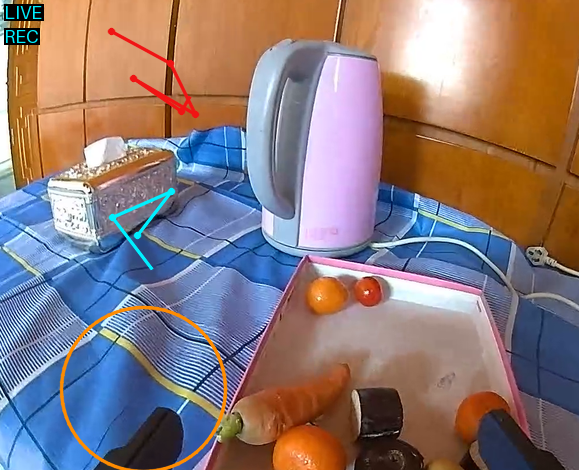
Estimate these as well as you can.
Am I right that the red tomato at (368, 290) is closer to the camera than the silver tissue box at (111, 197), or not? yes
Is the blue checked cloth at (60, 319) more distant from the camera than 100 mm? yes
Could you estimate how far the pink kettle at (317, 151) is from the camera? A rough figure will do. 364 mm
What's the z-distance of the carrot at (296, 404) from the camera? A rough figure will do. 184 mm
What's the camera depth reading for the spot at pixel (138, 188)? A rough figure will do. 453 mm
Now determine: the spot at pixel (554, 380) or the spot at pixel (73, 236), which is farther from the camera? the spot at pixel (73, 236)
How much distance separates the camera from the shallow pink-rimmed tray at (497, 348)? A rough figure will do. 247 mm
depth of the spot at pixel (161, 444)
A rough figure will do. 81 mm
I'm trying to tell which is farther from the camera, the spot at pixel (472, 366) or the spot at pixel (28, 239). the spot at pixel (28, 239)
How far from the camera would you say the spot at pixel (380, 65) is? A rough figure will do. 517 mm
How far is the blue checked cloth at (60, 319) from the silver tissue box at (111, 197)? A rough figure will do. 173 mm
